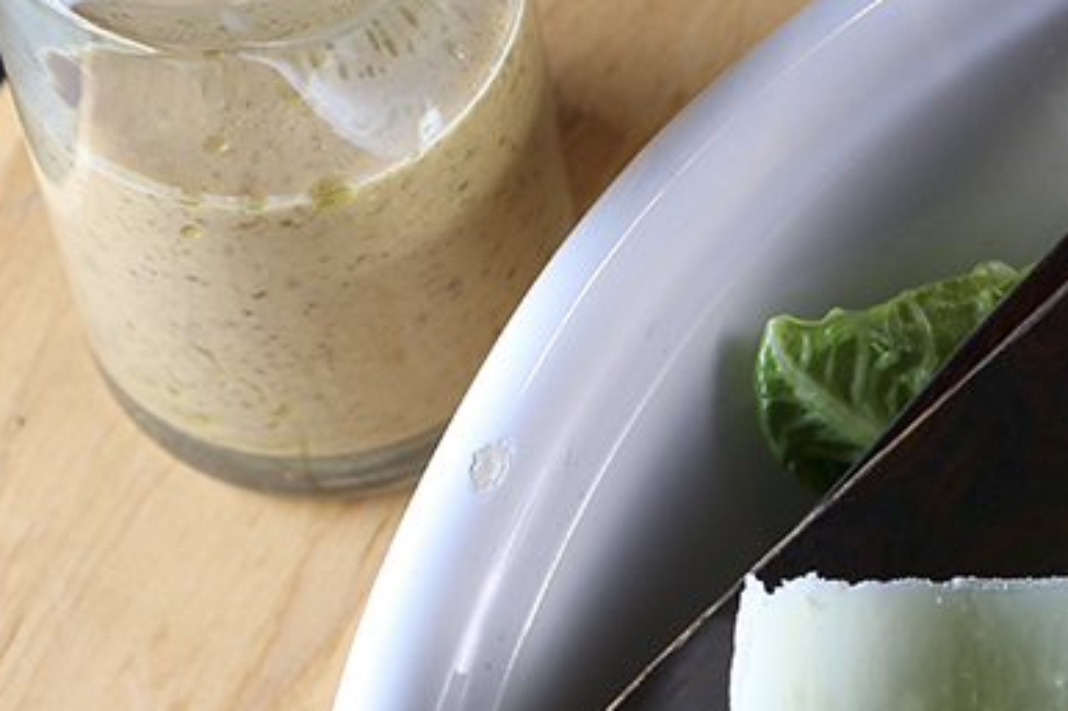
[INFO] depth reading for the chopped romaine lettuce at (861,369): 0.462 m.
